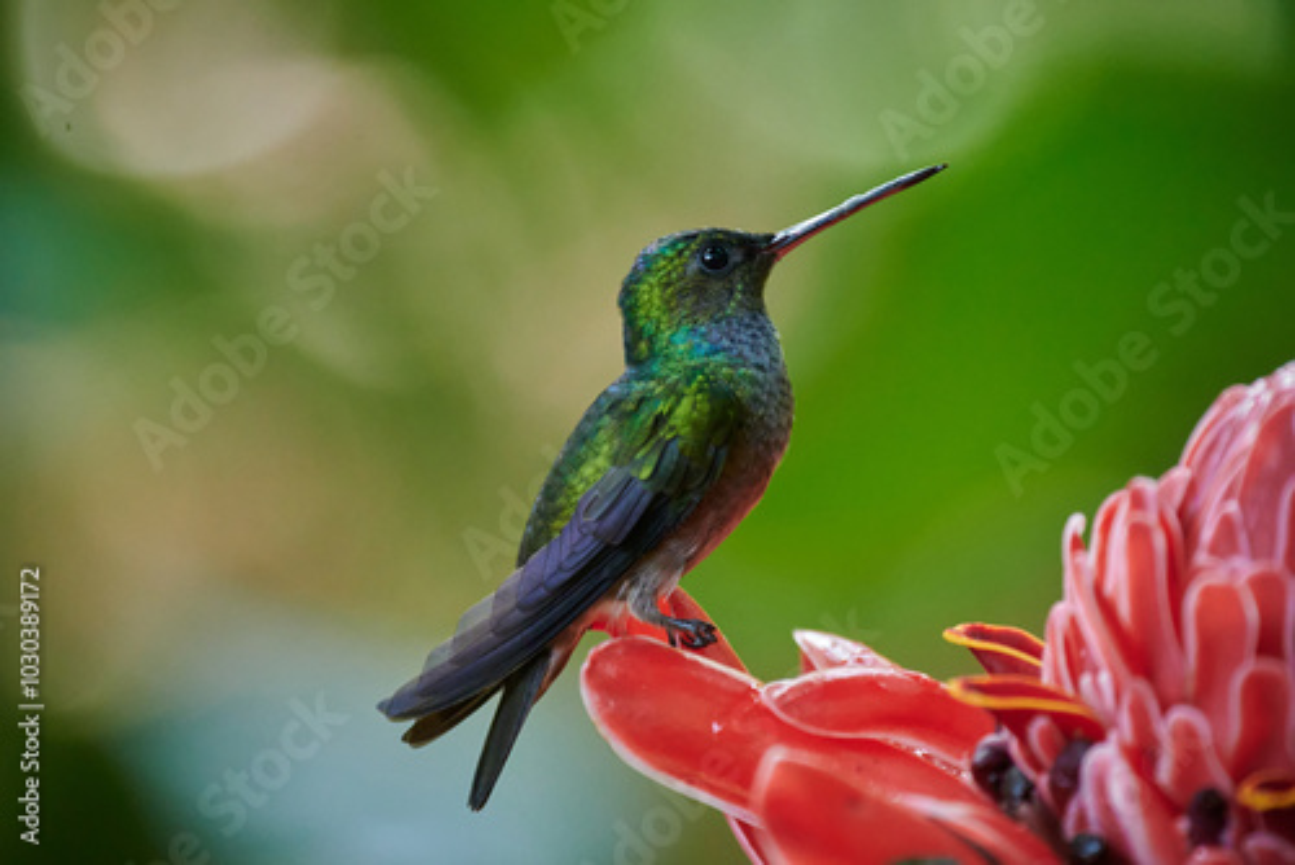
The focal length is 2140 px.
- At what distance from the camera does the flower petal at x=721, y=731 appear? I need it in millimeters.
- Roughly 219 millimeters.
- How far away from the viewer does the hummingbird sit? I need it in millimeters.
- Roughly 277 millimeters.
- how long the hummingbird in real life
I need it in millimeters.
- Roughly 103 millimeters.
